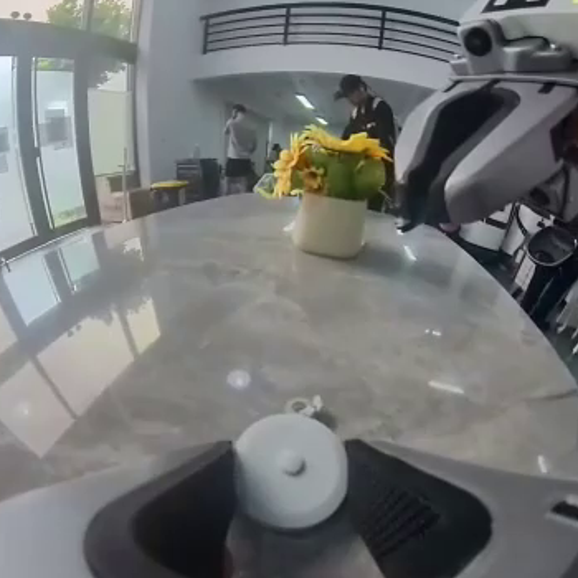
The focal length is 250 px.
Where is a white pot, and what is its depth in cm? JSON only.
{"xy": [331, 227], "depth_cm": 31.8}
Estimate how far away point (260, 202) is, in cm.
65.2
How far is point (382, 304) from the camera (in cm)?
24.3
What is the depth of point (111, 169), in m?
3.00
